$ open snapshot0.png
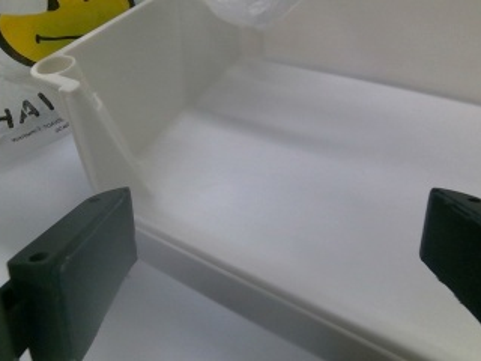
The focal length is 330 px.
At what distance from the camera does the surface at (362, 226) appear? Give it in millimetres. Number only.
164
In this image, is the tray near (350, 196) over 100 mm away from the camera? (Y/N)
Y
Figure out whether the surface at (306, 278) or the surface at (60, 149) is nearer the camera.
surface at (306, 278)
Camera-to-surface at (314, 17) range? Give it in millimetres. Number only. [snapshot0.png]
242
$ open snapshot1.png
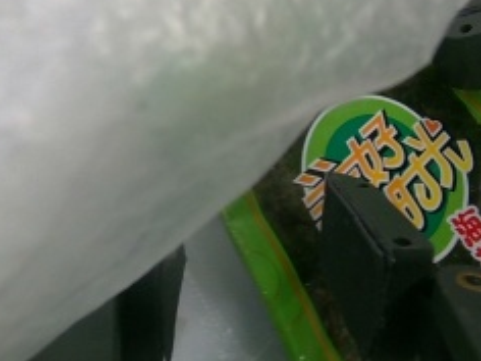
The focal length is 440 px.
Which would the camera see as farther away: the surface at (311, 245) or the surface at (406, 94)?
surface at (406, 94)
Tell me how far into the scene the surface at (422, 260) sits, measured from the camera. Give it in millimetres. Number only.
69
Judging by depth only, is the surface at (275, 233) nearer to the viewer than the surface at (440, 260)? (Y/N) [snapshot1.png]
Y
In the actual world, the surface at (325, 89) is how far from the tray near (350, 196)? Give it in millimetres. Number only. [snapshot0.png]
100
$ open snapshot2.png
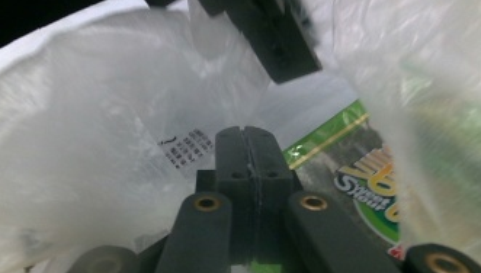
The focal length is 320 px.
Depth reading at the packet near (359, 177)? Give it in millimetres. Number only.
155
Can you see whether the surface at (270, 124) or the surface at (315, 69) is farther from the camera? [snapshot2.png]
surface at (270, 124)
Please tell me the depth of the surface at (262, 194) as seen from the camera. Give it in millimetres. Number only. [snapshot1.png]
91
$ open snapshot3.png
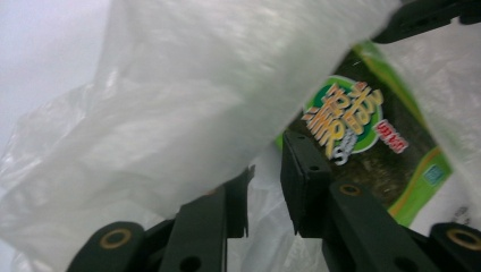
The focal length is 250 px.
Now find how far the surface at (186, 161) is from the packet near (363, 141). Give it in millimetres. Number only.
101
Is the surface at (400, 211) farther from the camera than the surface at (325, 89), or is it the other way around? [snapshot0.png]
surface at (325, 89)
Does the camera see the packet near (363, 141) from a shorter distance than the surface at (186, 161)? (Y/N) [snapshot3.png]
N
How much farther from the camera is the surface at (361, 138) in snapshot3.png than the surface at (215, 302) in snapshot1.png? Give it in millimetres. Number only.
35
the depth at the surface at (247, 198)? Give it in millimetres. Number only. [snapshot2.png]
75
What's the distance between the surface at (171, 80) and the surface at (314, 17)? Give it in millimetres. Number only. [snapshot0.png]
118
